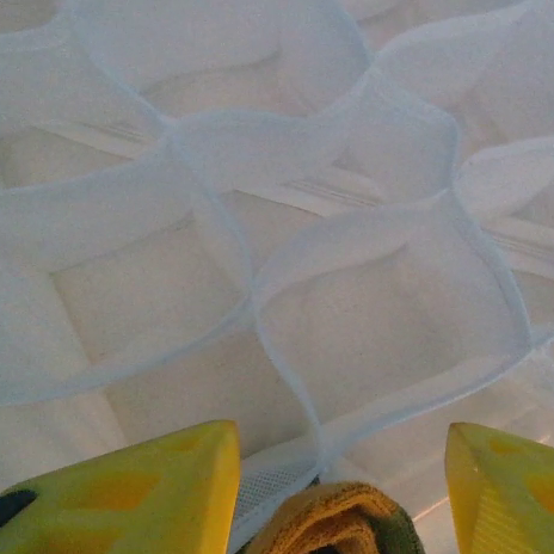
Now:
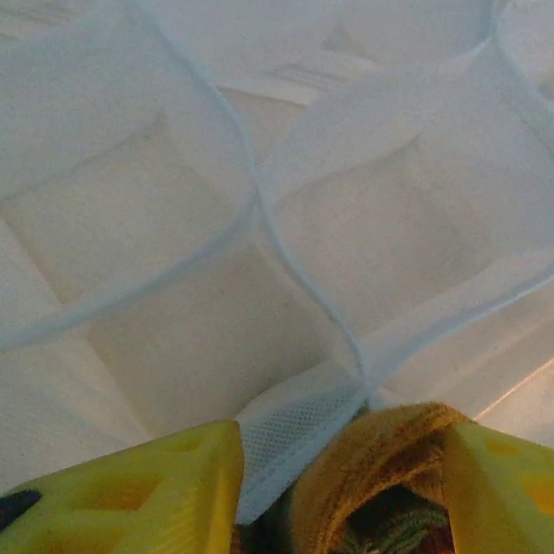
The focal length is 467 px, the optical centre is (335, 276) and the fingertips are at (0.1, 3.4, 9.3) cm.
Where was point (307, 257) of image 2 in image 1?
[299, 342]
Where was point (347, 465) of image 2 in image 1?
[281, 524]
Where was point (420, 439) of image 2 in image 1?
[344, 510]
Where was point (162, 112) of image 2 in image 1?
[192, 212]
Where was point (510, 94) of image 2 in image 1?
[465, 232]
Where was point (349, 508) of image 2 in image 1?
out of view
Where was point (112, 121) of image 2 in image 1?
[153, 217]
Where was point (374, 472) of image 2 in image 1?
[300, 533]
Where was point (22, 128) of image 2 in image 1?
[81, 222]
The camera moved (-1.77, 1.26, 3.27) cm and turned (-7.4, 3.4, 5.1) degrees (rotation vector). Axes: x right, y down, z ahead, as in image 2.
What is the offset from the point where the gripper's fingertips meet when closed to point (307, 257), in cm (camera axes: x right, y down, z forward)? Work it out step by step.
In image 1: (299, 342)
Lens distortion: small
With the camera's turn undone = (299, 342) rotated by (7.4, -3.4, -5.1) degrees = (275, 286)
Shift in x = 275 - 307 = -32 px
Pixels from centre = 275 - 335 = -60 px
Depth = (focal length × move right - pixels from centre × move ahead) / shift = (467 × (-1.77) - (-60) × 3.27) / (-32) = (-826.59 - (-196.2)) / (-32) = -630.39 / (-32) = 19.7 cm
Right of the camera = (x - centre x) × depth / focal length = (307 - 335) × 19.7 / 467 = -1.2 cm
Down from the camera = (y - centre y) × depth / focal length = (257 - 276) × 19.7 / 467 = -0.8 cm
From the fingertips = (right, down, depth) - fingertips = (-1.2, -0.8, 19.7) - (0.1, 3.4, 9.3) = (-1.3, -4.2, 10.4) cm
If I closed now, would that point be between the fingertips? no
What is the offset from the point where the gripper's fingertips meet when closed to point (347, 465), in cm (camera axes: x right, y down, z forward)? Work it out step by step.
In image 1: (281, 524)
Lens distortion: small
With the camera's turn undone = (281, 524) rotated by (7.4, -3.4, -5.1) degrees = (275, 457)
Shift in x = 275 - 347 = -72 px
Pixels from centre = 275 - 335 = -60 px
Depth = (focal length × move right - pixels from centre × move ahead) / shift = (467 × (-1.77) - (-60) × 3.27) / (-72) = (-826.59 - (-196.2)) / (-72) = -630.39 / (-72) = 8.8 cm
Right of the camera = (x - centre x) × depth / focal length = (347 - 335) × 8.8 / 467 = 0.2 cm
Down from the camera = (y - centre y) × depth / focal length = (465 - 276) × 8.8 / 467 = 3.6 cm
From the fingertips = (right, down, depth) - fingertips = (0.2, 3.6, 8.8) - (0.1, 3.4, 9.3) = (0.1, 0.2, -0.5) cm
If I closed now, would that point be between the fingertips? yes
